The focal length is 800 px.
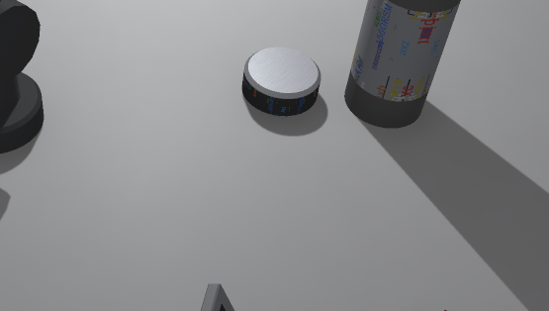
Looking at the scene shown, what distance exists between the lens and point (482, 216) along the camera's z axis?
80.9 cm

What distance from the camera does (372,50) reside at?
822mm

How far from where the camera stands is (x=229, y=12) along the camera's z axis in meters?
0.992

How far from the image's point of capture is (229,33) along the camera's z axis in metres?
0.963

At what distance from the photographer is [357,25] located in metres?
1.004

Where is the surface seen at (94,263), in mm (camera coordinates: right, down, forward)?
(-162, 98, 709)

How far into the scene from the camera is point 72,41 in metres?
0.918

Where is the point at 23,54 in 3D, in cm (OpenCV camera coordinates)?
(-23.6, -9.5, 73.6)

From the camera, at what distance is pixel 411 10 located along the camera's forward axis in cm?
76.9

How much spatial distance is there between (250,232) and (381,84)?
21.5 centimetres

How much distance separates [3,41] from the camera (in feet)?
2.302

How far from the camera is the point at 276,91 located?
2.778 ft

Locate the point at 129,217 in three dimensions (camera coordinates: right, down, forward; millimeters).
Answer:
(-138, 59, 751)
